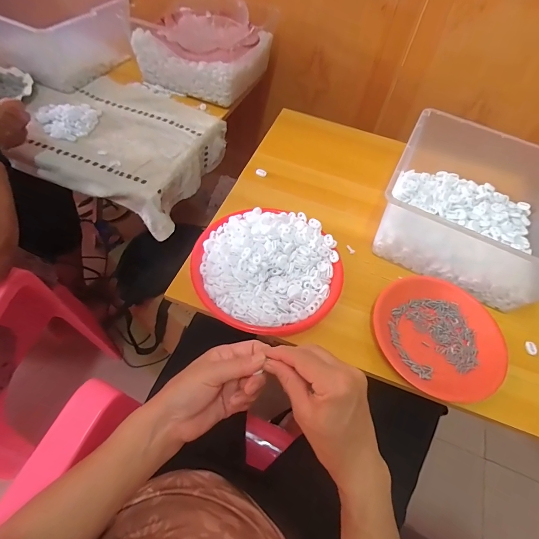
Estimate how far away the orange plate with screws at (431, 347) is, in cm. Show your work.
Endpoints: (376, 339), (504, 339)
Actual size ≈ 19.9 cm
Size in pixels = 504 − 376 = 128 px
Focal length ≈ 330 px
Distance from the camera = focal length × actual size / size in pixels = 330 × 19.9 / 128 = 51.3 cm
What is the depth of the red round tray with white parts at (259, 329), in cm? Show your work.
Endpoints: (196, 241), (329, 312)
Actual size ≈ 24.7 cm
Size in pixels = √((329 − 196)² + (312 − 241)²) = 151 px
Distance from the camera = focal length × actual size / size in pixels = 330 × 24.7 / 151 = 54.0 cm
